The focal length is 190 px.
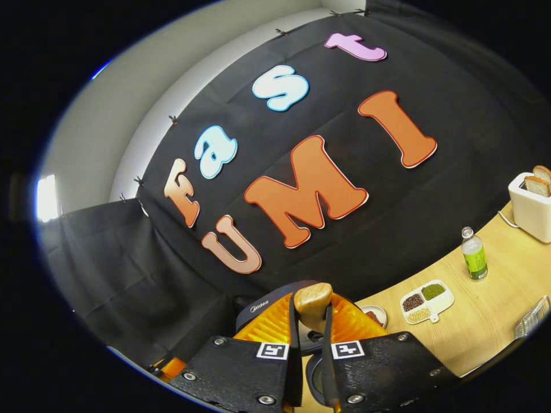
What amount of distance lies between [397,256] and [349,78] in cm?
73.6

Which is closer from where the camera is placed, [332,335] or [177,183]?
[332,335]

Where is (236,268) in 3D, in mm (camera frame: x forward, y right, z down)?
(814, -193, 329)

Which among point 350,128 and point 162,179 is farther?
point 162,179

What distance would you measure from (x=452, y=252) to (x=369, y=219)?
0.36 metres

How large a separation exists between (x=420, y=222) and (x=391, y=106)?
1.473 feet

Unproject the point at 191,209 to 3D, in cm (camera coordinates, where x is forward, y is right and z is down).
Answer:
(82.9, -41.2, 1.2)

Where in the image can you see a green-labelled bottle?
(473,254)

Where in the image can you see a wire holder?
(532, 316)

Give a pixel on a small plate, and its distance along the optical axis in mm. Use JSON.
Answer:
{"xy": [378, 313], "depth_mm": 422}

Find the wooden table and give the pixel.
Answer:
(489,321)

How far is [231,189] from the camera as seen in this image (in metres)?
0.71

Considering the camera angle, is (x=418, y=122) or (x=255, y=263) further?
(x=255, y=263)

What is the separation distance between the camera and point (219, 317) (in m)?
0.89

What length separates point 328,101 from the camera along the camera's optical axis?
490mm

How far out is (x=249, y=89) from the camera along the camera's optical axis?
0.58 metres

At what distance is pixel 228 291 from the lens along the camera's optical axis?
88.5 centimetres

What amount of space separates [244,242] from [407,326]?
0.69 meters

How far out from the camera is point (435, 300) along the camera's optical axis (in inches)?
11.35

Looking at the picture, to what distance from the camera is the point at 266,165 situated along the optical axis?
63.2 centimetres

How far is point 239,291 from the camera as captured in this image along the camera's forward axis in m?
0.86
